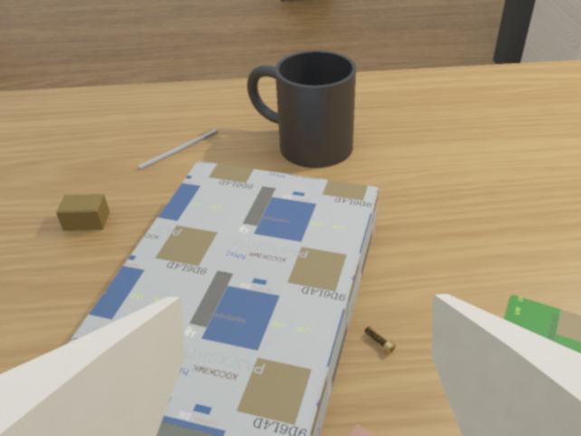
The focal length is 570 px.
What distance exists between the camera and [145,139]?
53.2 centimetres

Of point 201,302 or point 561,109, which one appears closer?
point 201,302

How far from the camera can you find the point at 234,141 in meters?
0.525

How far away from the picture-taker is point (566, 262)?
1.285 feet

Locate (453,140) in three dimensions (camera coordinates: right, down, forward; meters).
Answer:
(0.148, -0.071, 0.513)

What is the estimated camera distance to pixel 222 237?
375 mm

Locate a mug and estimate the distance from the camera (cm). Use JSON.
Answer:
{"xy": [310, 108], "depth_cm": 45.0}

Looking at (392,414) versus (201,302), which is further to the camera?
(201,302)

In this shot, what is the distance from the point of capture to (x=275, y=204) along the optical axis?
0.398 meters

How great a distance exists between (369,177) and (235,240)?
0.153 m

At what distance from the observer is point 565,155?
1.602ft

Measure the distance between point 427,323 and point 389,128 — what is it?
0.231m

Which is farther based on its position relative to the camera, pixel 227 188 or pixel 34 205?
pixel 34 205

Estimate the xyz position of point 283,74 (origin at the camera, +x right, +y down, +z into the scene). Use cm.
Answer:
(-0.6, -12.2, 48.2)

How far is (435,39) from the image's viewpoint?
2428mm

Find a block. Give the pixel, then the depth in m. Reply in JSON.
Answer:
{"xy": [83, 212], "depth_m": 0.426}

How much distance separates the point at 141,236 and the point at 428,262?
0.696ft

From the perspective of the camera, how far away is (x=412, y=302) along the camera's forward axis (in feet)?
1.218

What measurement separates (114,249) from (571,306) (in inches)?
12.53

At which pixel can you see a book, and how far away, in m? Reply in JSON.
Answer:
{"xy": [251, 295], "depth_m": 0.336}

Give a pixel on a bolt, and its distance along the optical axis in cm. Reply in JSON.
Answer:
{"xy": [380, 341], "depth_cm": 34.2}
